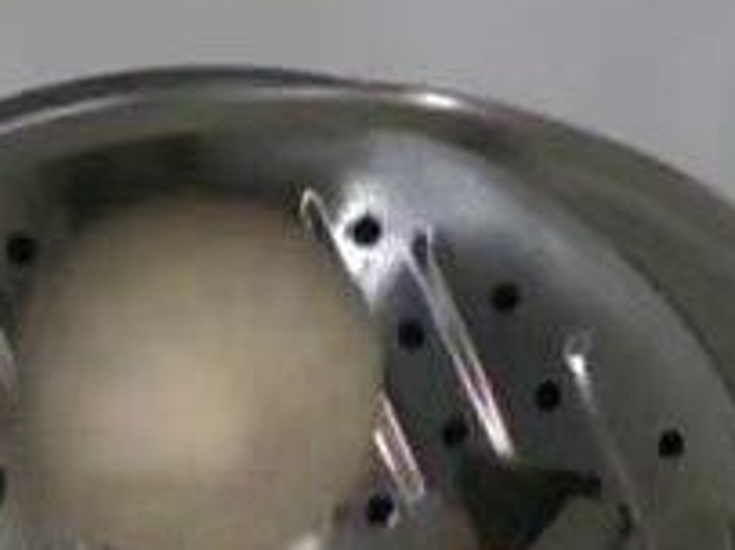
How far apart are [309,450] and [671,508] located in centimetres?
9.3

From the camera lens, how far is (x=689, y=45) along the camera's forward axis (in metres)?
0.437

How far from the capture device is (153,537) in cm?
23.8

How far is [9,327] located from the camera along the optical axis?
0.237 metres

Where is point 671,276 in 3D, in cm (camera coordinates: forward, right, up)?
(26.0, 6.2, 0.0)

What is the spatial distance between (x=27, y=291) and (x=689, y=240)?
0.125 metres

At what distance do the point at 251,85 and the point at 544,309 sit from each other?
11.2 centimetres

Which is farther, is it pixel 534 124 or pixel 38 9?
pixel 38 9

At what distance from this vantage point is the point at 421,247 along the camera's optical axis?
0.261 metres

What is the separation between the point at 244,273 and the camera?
0.711 feet

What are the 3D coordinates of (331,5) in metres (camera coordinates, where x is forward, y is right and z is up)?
(0.402, -0.013, 0.091)

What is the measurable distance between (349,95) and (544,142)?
0.103ft

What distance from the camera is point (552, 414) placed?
0.275 meters

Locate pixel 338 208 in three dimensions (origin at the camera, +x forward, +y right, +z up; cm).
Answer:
(25.5, -0.7, 1.4)

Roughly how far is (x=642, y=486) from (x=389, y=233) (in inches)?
3.30

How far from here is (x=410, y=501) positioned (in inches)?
10.66

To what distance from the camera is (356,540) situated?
27.6cm

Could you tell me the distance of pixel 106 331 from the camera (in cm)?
20.9

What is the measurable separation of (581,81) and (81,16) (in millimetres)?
174
